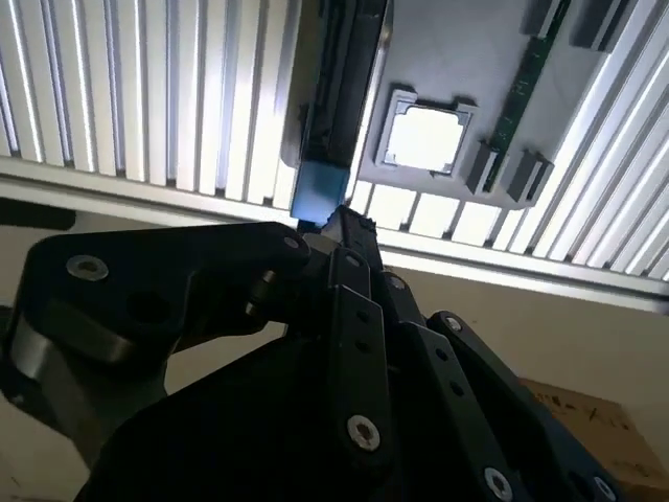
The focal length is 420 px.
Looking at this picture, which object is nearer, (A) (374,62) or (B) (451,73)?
(A) (374,62)

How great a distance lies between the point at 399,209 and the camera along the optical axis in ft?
1.14

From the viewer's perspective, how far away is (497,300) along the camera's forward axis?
1350 millimetres

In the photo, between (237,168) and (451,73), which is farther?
(237,168)

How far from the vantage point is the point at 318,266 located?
119 millimetres

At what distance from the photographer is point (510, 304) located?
4.439 ft

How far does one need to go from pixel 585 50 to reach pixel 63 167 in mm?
398

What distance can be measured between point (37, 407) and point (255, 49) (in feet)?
0.88

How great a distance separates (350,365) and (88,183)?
0.34 meters

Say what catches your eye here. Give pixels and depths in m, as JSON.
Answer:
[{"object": "blue plastic rail", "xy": [318, 192], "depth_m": 0.169}]

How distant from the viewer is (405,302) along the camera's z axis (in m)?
0.12

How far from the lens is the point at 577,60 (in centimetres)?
27.8

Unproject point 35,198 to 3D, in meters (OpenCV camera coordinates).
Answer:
(-0.251, -0.043, 0.345)

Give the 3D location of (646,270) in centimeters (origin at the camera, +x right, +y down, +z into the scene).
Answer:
(29.2, 2.0, 38.1)

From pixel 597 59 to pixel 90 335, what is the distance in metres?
0.34

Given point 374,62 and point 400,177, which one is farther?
point 400,177

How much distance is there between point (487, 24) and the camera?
26.8cm

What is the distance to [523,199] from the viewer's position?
307mm
